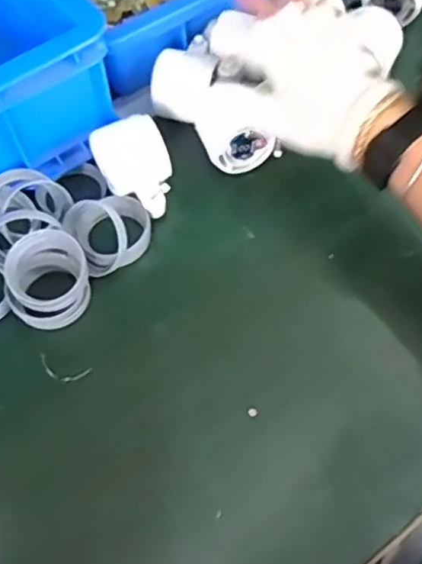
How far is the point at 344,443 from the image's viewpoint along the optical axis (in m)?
0.415

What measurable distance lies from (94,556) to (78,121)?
0.348 meters

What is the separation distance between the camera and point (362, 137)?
1.433 ft

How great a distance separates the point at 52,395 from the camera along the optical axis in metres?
0.451

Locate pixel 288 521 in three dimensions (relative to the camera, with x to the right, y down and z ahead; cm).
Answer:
(5.2, 16.0, 39.5)

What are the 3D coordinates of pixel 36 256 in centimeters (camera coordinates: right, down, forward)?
(-13.6, -1.9, 48.7)

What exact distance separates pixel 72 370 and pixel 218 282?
13.1 centimetres

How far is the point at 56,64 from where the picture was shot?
47.3 centimetres

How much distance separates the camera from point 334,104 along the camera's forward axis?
1.518 ft

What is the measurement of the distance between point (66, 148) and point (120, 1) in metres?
0.179

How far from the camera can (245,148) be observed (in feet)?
1.725

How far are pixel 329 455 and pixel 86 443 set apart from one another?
0.563ft

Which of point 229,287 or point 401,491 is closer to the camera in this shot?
point 401,491

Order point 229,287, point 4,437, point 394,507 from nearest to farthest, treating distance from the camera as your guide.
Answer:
point 394,507
point 4,437
point 229,287

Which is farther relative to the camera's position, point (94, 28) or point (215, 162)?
point (215, 162)

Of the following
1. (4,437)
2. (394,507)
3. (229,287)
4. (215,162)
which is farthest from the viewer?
(215,162)

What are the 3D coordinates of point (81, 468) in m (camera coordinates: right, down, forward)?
(-0.090, 0.130, 0.422)

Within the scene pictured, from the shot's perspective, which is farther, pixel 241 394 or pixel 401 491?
pixel 241 394

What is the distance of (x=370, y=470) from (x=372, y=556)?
0.180 feet

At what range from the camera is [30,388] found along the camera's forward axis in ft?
1.486

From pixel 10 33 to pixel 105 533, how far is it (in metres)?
0.535

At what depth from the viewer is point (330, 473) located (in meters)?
0.407

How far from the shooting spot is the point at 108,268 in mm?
493
